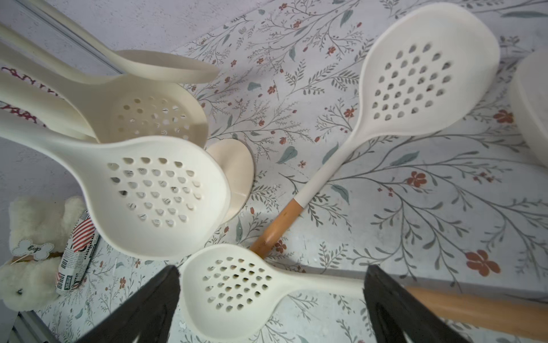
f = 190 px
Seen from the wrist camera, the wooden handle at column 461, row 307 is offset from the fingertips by 5.7 inches right.
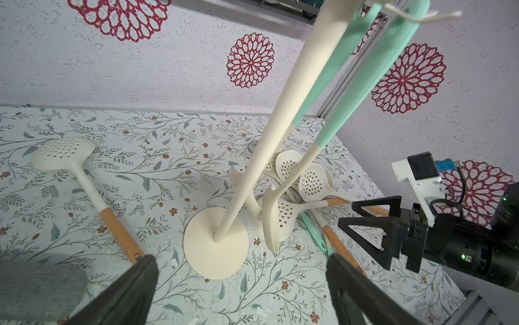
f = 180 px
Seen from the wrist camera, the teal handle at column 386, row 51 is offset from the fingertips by 3.3 inches right.
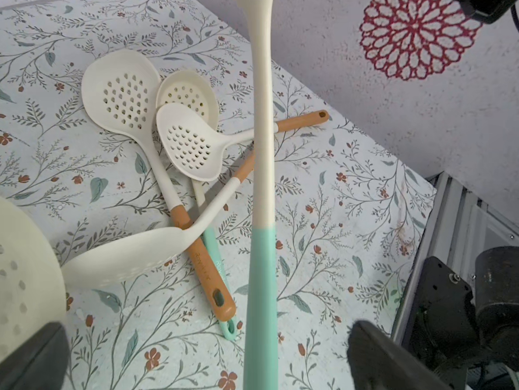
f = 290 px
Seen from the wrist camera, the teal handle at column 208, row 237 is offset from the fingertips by 0.3 inches left.
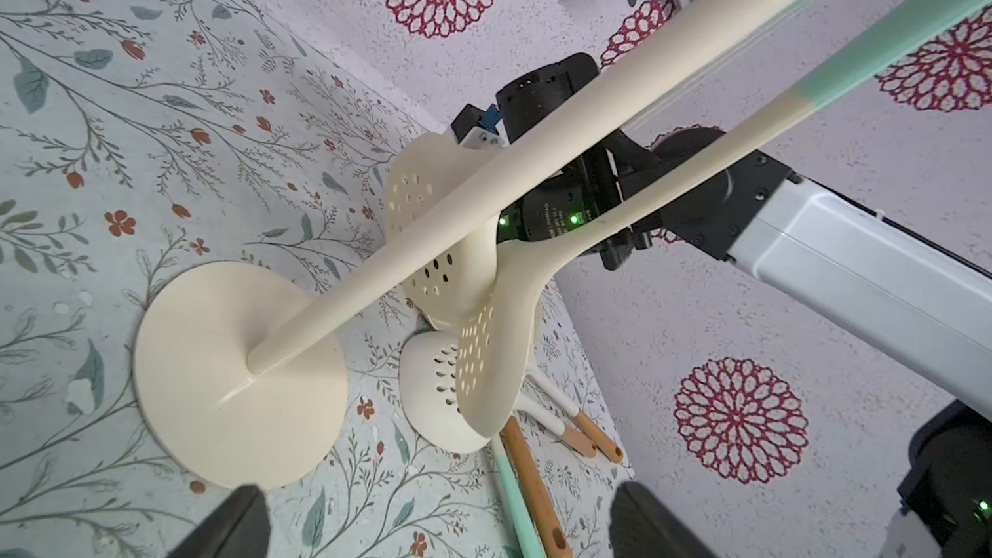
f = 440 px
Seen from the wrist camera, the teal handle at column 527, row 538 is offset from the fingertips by 2.7 inches right.
